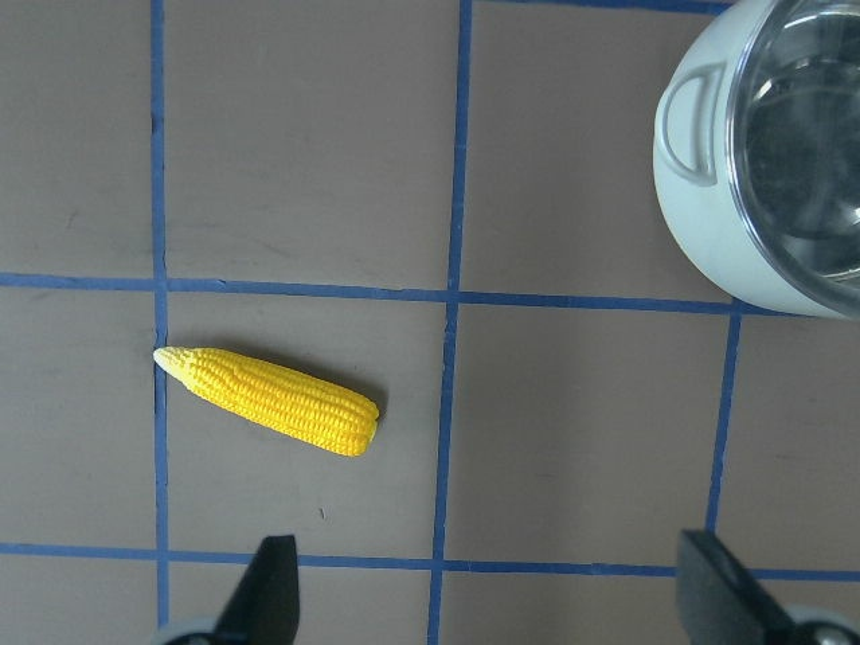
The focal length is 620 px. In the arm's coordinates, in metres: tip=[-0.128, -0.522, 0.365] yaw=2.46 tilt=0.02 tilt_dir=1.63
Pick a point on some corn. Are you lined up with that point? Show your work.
Corn: pixel (320, 413)
Where the gripper would land: (441, 339)
Error right in the image ≈ -0.096 m
Error up in the image ≈ -0.050 m
Image right, in the arm's axes = (cos(yaw), sin(yaw)) = (cos(2.46), sin(2.46)) = (-0.777, 0.630)
Image up, in the arm's axes = (-sin(yaw), cos(yaw)) = (-0.630, -0.777)
Move = error right × image right + error up × image up = -0.096 × (-0.777, 0.630) + (-0.050) × (-0.630, -0.777) = (0.106, -0.022) m
Goal = tip + move = (-0.128, -0.522) + (0.106, -0.022) = (-0.022, -0.544) m
Distance to move = √(0.106² + (-0.022)²) = 0.108 m
Lined up (within 0.02 m)? 0.108 ≥ 0.02, so no
